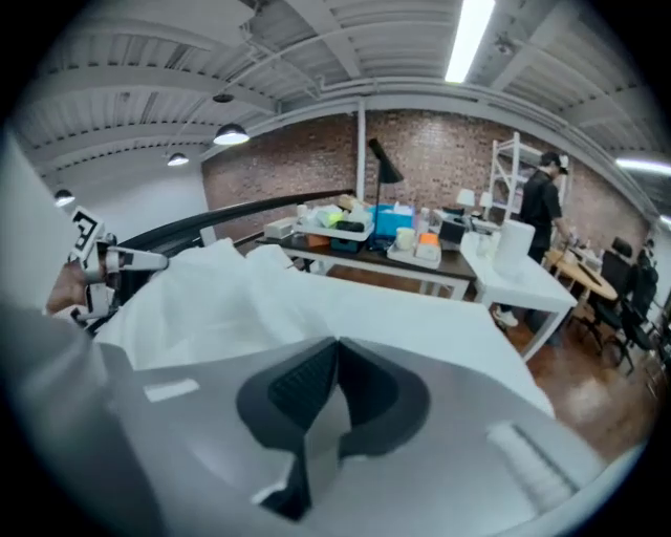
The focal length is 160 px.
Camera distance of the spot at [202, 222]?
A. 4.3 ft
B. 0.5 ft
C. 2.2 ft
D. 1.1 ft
C. 2.2 ft

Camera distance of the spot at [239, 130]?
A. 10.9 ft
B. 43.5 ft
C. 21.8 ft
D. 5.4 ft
D. 5.4 ft

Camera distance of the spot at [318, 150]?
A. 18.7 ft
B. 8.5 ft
B. 8.5 ft

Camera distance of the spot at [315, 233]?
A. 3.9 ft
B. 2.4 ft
B. 2.4 ft

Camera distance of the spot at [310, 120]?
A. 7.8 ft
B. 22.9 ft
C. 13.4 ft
A. 7.8 ft

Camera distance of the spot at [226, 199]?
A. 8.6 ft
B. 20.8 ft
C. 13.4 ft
C. 13.4 ft

